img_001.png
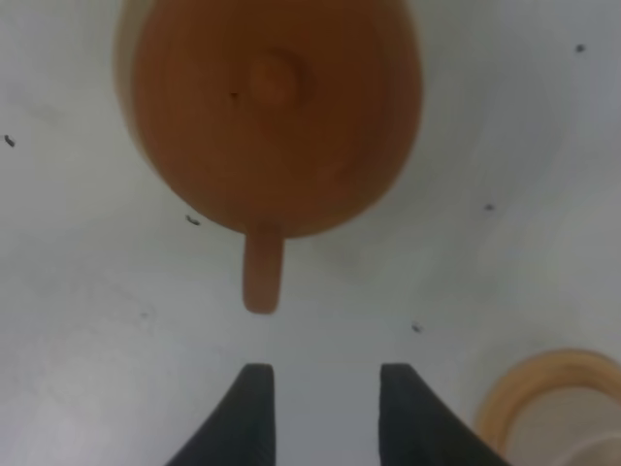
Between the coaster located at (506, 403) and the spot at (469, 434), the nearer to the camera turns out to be the spot at (469, 434).
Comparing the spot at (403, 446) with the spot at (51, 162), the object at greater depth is the spot at (51, 162).
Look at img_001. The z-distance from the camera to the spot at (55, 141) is 216mm.
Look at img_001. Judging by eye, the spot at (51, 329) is 232mm from the camera.
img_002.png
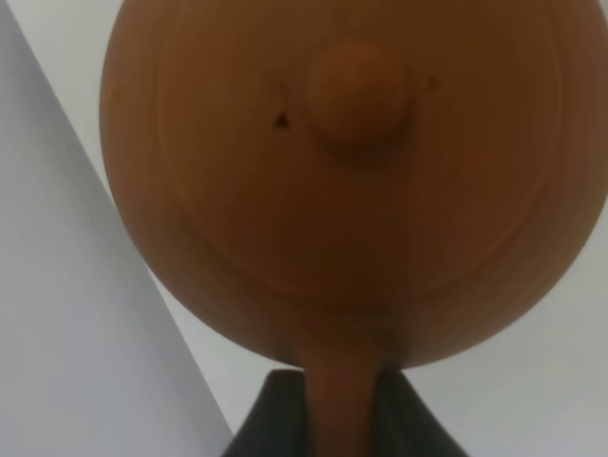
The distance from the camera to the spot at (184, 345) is 308mm.
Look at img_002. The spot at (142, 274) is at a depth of 296mm.
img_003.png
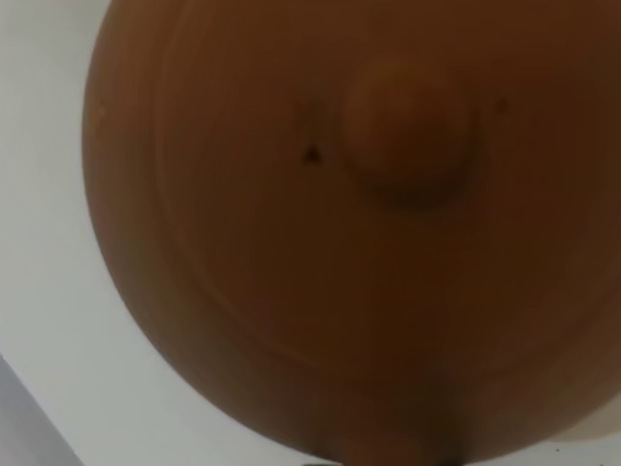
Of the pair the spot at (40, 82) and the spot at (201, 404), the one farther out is the spot at (201, 404).
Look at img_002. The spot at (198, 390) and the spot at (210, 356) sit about 25mm from each other.
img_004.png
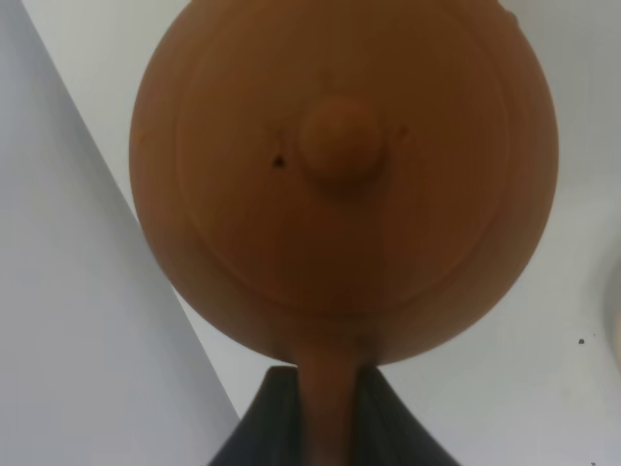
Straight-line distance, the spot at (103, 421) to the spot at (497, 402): 212mm.
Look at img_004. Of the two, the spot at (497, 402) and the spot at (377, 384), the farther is the spot at (497, 402).
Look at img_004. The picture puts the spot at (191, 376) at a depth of 315mm.
